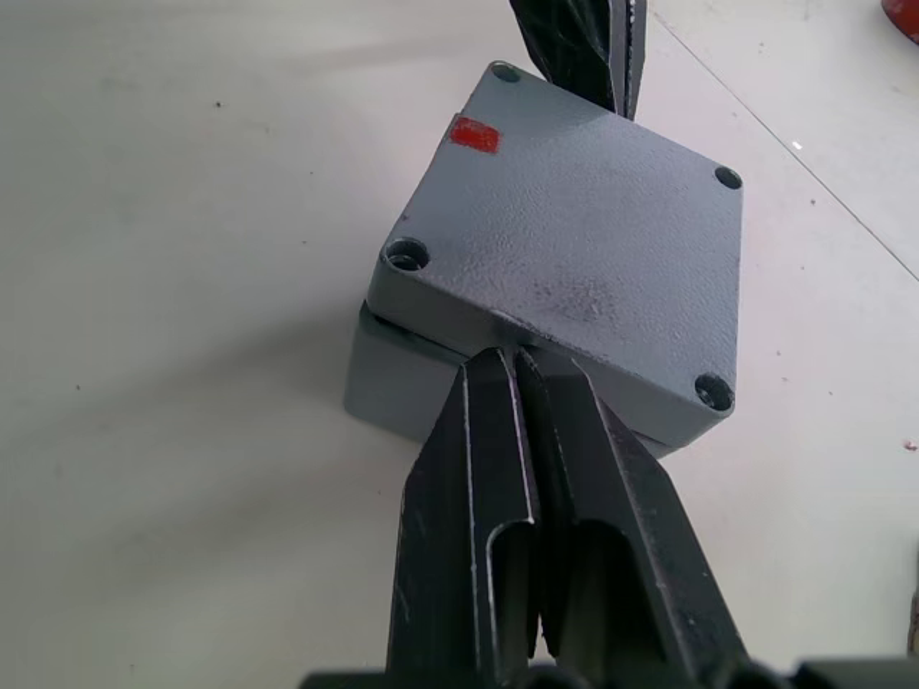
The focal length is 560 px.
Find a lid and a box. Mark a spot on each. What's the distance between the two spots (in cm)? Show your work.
Lid: at (575, 250), depth ≈ 10.7 cm
Box: at (397, 375), depth ≈ 11.8 cm
Gap across the image ≈ 4.3 cm
Depth gap = 11.8 - 10.7 = 1.1 cm
Distance = √(gap across the image² + depth gap²) = √(4.3² + 1.1²) = 4.4 cm
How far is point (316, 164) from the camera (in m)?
0.188
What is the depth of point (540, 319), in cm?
9.6
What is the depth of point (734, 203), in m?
0.129
